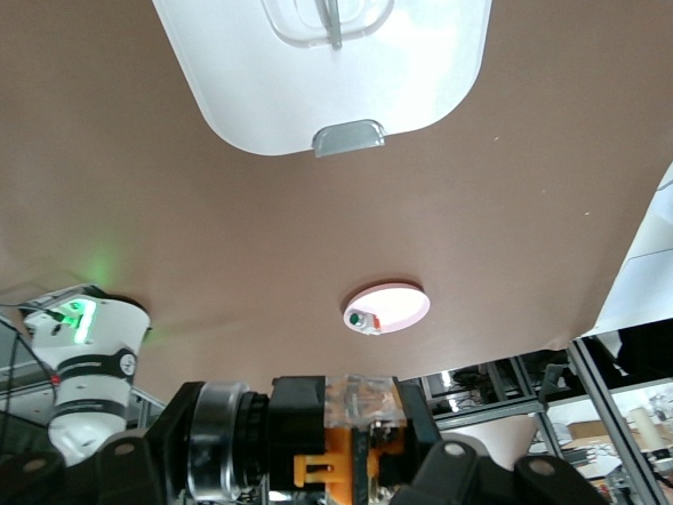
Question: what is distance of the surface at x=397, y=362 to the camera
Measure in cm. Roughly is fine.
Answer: 123 cm

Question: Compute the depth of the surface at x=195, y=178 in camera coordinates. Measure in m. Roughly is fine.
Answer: 0.61 m

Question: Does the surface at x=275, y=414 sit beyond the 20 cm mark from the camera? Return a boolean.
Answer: False

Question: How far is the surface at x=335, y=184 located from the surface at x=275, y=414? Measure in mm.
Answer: 555 mm

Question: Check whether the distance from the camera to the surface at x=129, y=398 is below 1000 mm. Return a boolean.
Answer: True

